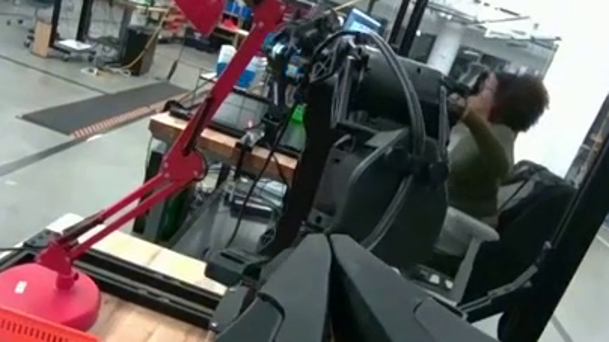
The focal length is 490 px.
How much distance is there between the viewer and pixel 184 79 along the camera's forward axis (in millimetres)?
6130

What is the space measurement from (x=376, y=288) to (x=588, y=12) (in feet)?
17.34

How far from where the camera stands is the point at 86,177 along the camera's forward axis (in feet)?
10.19

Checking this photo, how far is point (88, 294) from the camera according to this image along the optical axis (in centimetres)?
68.0

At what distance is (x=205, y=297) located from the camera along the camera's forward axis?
0.78 m

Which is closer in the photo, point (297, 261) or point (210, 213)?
point (297, 261)

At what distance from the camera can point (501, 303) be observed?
0.68 metres

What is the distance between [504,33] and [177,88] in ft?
12.12

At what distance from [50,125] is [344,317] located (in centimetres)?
412.2

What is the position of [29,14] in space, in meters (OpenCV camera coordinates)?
(-3.471, -1.978, 6.030)

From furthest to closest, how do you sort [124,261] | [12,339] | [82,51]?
1. [82,51]
2. [124,261]
3. [12,339]

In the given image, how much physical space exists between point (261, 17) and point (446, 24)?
4.79 meters

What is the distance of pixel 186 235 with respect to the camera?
241.2cm

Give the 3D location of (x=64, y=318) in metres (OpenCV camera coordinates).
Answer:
(-0.315, 0.194, 0.626)

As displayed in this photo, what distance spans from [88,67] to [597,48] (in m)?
5.29

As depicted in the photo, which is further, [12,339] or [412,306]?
[12,339]

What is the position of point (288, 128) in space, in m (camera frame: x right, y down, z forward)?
(-0.064, -0.168, 1.958)

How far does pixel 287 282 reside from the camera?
0.08m

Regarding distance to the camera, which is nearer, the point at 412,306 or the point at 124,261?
the point at 412,306

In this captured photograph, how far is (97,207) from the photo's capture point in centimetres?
278.9

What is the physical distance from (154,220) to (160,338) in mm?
1462

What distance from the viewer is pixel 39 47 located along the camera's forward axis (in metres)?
5.45

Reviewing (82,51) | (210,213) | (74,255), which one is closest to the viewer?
(74,255)
